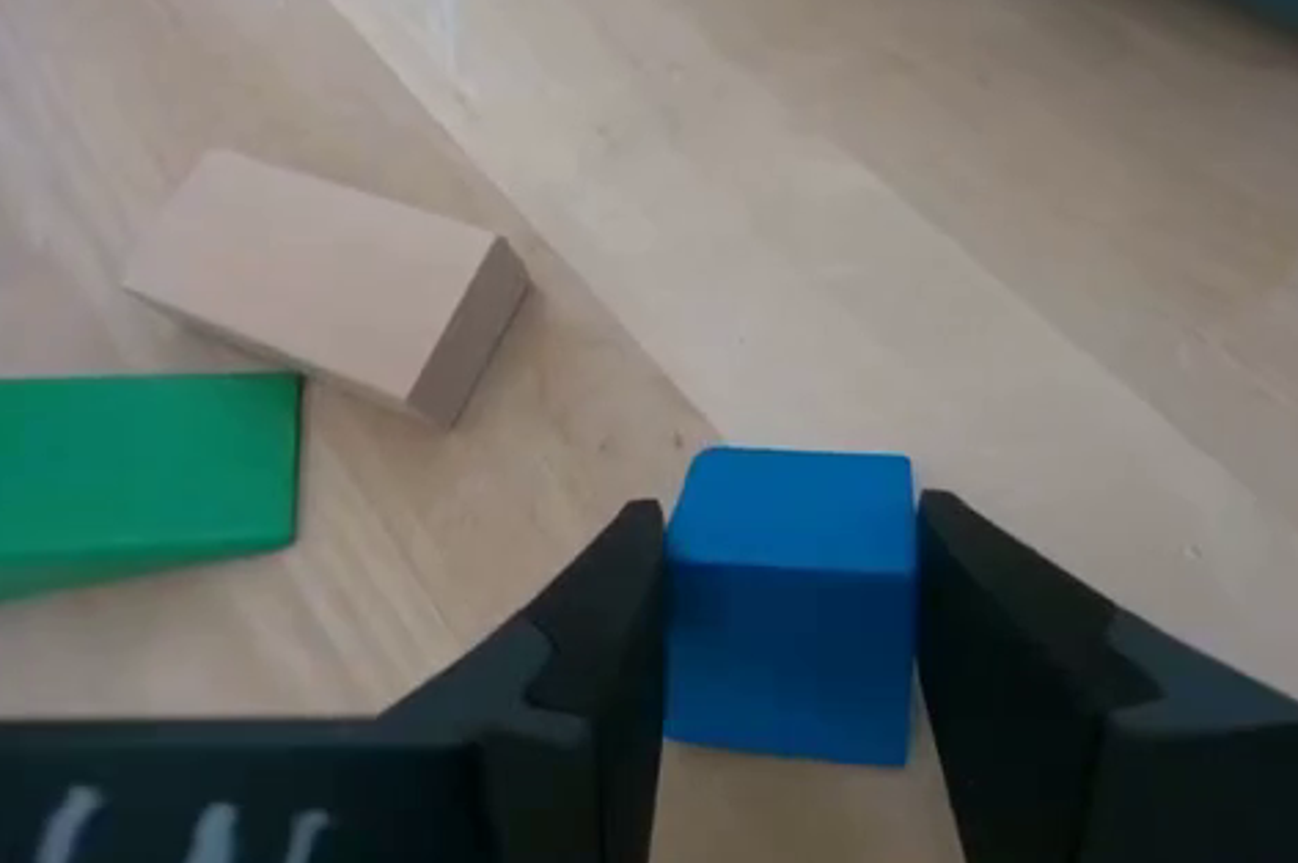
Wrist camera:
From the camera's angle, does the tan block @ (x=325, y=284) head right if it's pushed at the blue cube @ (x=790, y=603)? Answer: yes
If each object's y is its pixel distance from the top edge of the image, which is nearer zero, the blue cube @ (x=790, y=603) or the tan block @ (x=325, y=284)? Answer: the tan block
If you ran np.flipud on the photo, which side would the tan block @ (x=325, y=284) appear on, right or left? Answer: left
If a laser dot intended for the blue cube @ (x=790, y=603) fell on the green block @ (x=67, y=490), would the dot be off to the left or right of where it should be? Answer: left
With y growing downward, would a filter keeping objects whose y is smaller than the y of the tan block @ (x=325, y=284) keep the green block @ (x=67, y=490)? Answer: no
